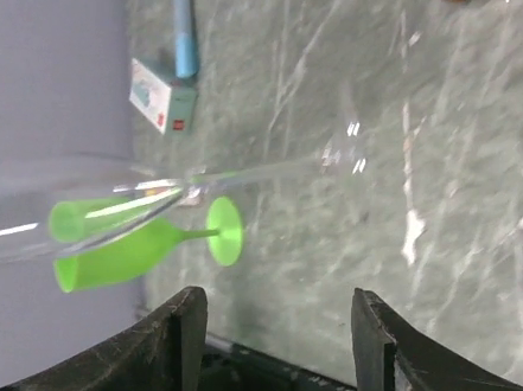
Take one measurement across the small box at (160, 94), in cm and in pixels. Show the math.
Real size ≈ 5.9 cm
Opposite edges: (150, 120), (169, 72)
Size in the image = √((169 − 150)² + (120 − 72)²) = 52 px
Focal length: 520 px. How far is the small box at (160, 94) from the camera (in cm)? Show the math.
Depth = focal length × real size / size in the image = 520 × 5.9 / 52 = 59.0 cm
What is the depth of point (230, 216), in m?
0.54
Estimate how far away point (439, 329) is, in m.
0.34
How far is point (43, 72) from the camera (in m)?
0.69
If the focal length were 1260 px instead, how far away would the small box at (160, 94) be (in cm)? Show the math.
Depth = focal length × real size / size in the image = 1260 × 5.9 / 52 = 143.0 cm
